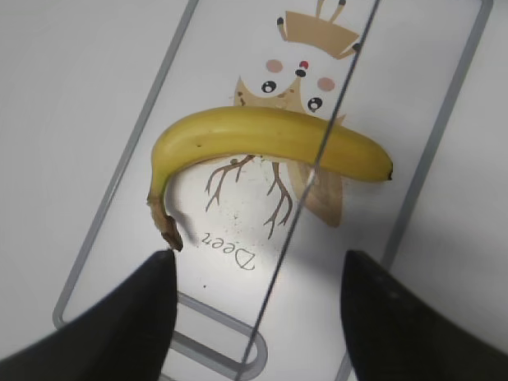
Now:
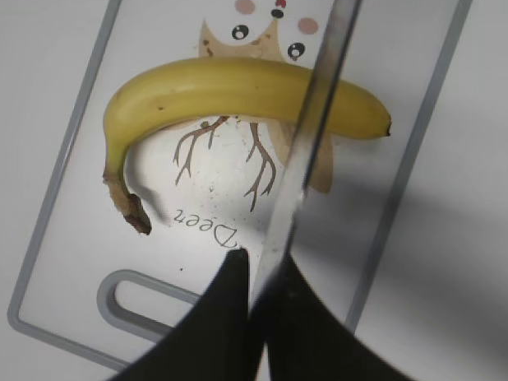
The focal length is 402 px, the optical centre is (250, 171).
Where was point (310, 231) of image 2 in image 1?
[320, 260]
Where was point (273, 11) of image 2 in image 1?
[297, 71]
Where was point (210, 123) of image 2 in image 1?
[239, 161]
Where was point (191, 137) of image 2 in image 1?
[222, 171]
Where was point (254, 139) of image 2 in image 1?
[275, 176]
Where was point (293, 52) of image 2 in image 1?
[312, 105]
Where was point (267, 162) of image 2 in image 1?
[285, 197]
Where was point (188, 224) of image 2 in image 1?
[214, 246]
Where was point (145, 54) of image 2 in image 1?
[189, 101]
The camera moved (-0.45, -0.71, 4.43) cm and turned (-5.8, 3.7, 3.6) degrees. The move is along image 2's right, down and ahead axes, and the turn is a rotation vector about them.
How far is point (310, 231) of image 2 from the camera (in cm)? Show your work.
Same point in image 1: (320, 260)
Lens distortion: small
Without the rotation = (320, 260) rotated by (5.8, -3.7, -3.6) degrees = (297, 214)
Disparity in y = 214 - 231 = -17 px
Pixels from centre = 214 - 171 = 43 px
Depth = (focal length * move down - pixels from centre * move ahead) / disparity = (402 * (-0.71) - 43 * 4.43) / (-17) = (-285.42 - 190.49) / (-17) = -475.91 / (-17) = 28.0 cm
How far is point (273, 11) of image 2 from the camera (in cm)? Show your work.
Same point in image 1: (297, 71)
Lens distortion: small
Without the rotation = (297, 71) rotated by (5.8, -3.7, -3.6) degrees = (264, 25)
Disparity in y = 25 - 11 = 14 px
Pixels from centre = 25 - 171 = -146 px
Depth = (focal length * move down - pixels from centre * move ahead) / disparity = (402 * (-0.71) - (-146) * 4.43) / 14 = (-285.42 - (-646.78)) / 14 = 361.36 / 14 = 25.8 cm
